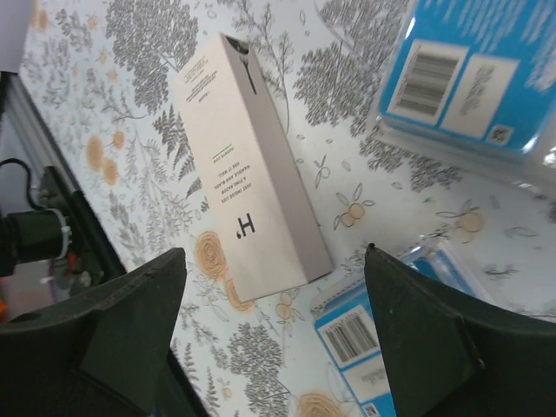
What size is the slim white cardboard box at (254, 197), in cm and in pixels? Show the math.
True span ≈ 16.3 cm
Edge pixels: (200, 49), (288, 289)
Span in the image = sqrt((288 - 200)^2 + (289 - 49)^2) = 256 px
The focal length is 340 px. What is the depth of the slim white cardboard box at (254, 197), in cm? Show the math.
Depth = focal length * true span / span in the image = 340 * 16.3 / 256 = 21.6 cm
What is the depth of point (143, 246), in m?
0.343
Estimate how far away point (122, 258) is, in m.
0.369
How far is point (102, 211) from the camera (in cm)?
39.0
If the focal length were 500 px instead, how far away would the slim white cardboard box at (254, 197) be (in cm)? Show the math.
Depth = focal length * true span / span in the image = 500 * 16.3 / 256 = 31.8 cm
